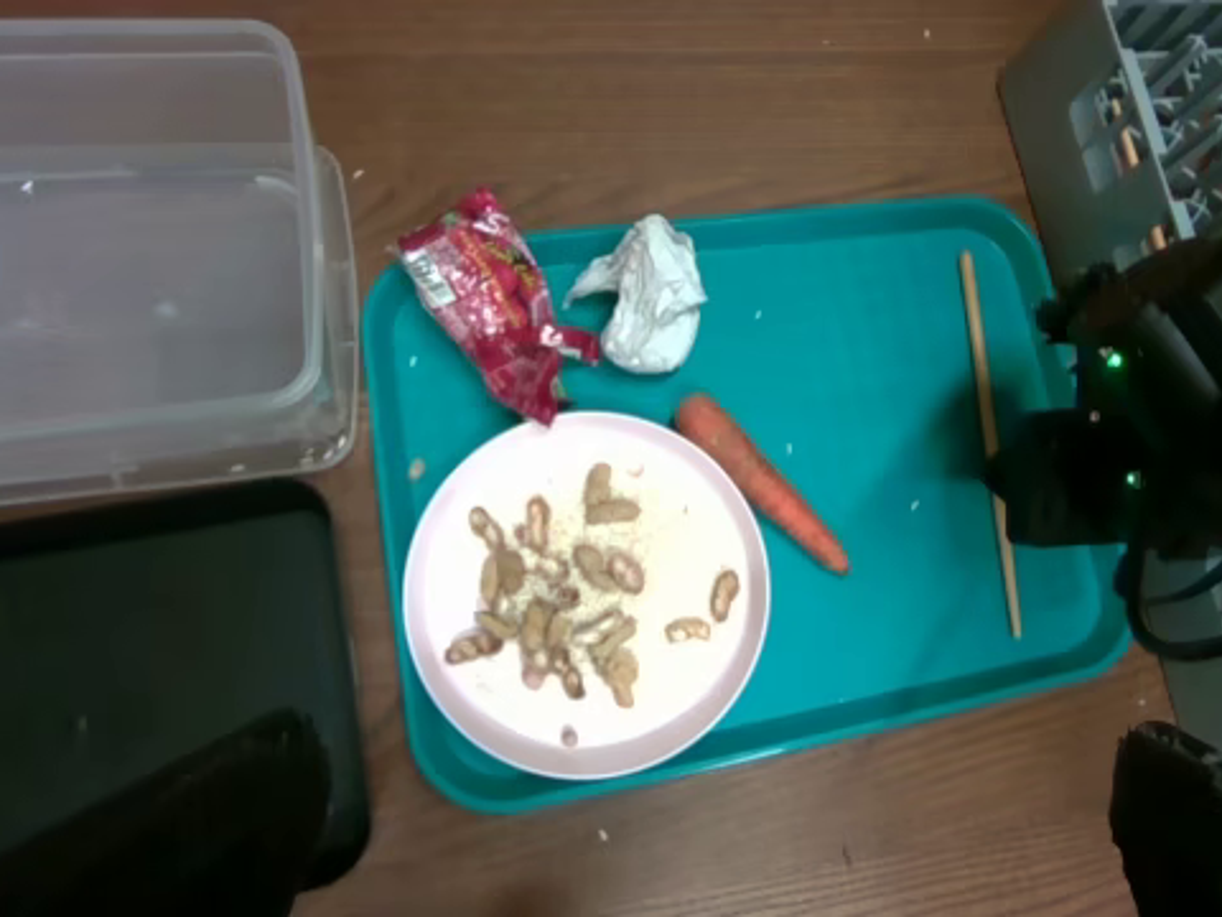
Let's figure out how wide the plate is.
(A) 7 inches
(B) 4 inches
(A)
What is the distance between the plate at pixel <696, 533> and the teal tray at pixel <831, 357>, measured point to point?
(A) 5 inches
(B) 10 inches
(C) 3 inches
(A)
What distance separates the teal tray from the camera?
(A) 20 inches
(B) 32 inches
(A)
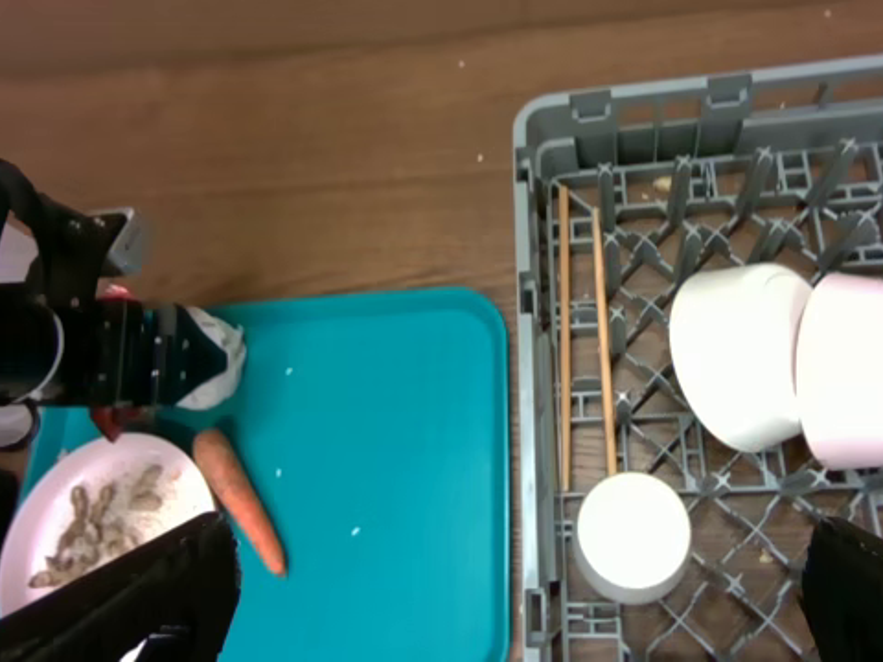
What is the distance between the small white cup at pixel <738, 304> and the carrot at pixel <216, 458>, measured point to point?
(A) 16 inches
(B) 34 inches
(A)
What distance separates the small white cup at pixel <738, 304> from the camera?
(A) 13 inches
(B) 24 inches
(A)
